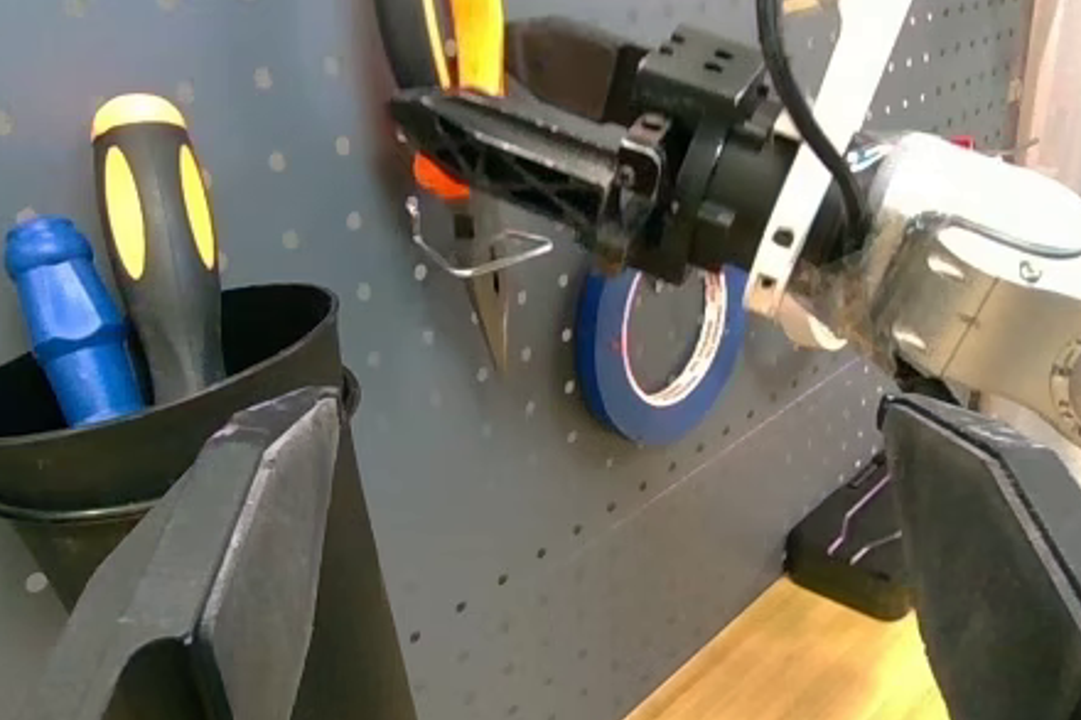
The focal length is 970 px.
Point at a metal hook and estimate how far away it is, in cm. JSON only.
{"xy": [512, 234], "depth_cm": 35.7}
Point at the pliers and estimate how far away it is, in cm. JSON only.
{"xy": [418, 20], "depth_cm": 28.2}
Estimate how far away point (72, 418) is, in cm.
21.9
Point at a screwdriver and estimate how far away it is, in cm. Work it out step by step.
Pixel: (151, 192)
Edge pixels: (112, 256), (215, 233)
Span in the image = √((215 - 112)² + (256 - 233)²) = 106 px
Real span ≈ 2.4 cm
Distance = focal length · real span / span in the image = 970 · 2.4 / 106 = 22.0 cm
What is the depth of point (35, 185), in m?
0.24
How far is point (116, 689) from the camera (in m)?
0.07
